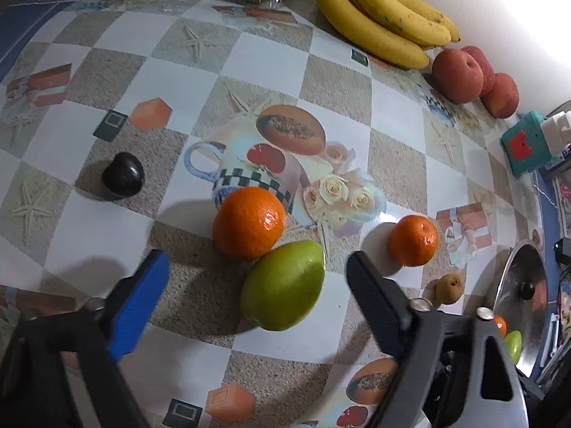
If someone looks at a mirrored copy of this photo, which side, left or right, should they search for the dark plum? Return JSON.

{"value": "right"}

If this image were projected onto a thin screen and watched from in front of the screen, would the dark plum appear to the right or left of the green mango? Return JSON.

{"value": "left"}

